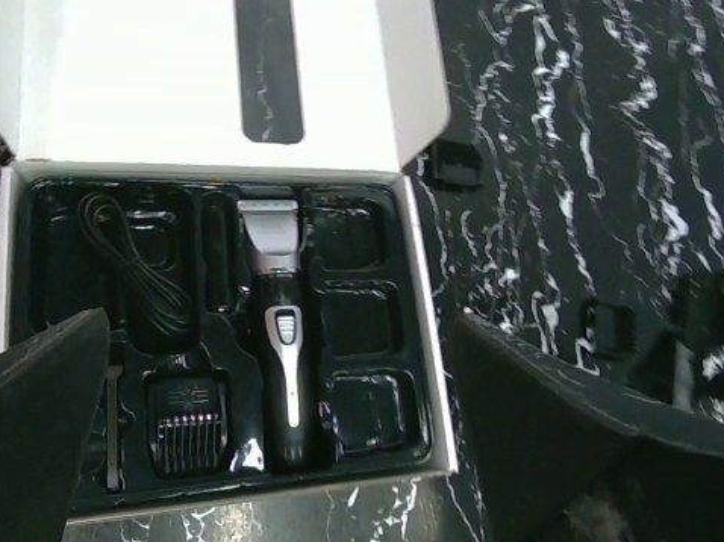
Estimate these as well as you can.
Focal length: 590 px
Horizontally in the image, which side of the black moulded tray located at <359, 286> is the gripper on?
Left
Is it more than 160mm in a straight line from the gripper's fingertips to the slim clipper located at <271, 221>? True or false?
True
